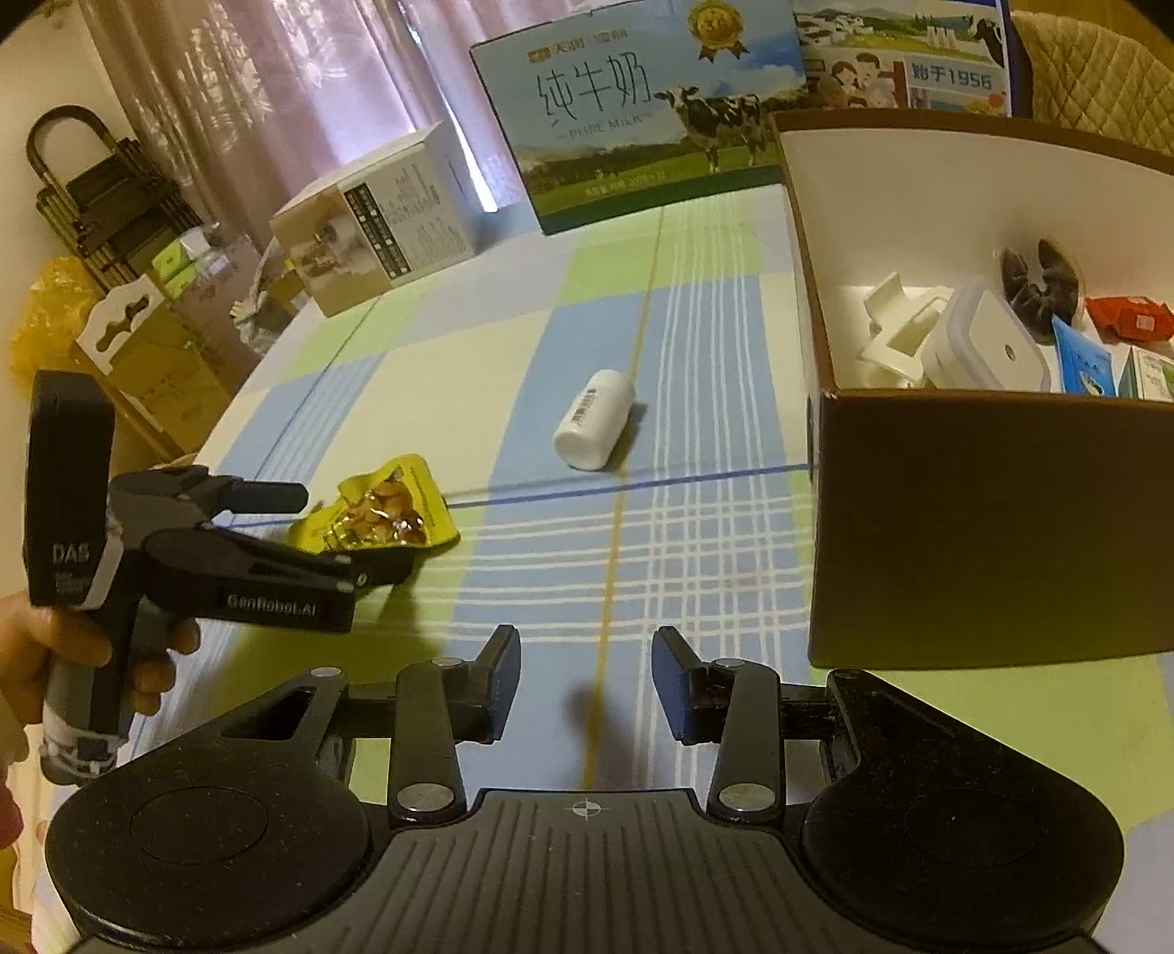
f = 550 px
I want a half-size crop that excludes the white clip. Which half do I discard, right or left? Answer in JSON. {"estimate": "right"}
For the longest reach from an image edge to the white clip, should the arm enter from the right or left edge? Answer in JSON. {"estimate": "left"}
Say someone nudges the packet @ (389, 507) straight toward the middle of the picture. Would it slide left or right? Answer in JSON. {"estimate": "right"}
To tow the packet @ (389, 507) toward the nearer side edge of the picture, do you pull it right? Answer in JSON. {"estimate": "no"}
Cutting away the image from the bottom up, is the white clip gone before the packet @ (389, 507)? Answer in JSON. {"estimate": "no"}
